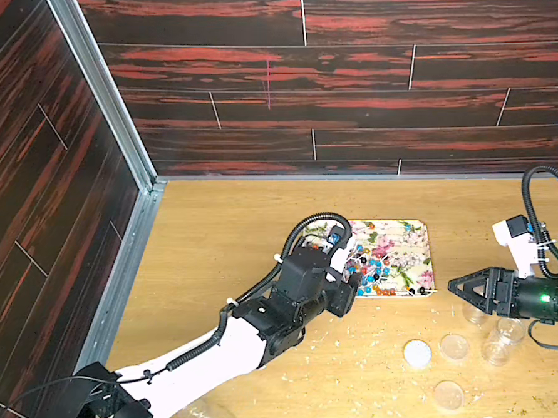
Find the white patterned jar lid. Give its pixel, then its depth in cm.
(418, 355), 90.7 cm
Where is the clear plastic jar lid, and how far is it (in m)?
(454, 347), 0.926 m
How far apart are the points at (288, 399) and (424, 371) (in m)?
0.27
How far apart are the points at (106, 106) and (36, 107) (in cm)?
22.7
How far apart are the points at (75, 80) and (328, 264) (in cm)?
72.3
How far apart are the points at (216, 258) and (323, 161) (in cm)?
36.9
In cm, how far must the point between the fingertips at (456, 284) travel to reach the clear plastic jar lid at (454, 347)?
26.2
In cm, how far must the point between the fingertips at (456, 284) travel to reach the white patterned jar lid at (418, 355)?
25.2
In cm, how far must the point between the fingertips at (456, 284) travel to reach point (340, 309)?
19.3
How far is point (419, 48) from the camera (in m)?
0.94
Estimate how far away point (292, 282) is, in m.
0.63
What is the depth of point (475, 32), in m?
0.92
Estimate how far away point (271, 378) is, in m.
0.89
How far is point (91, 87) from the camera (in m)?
1.00
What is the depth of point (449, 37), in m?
0.93
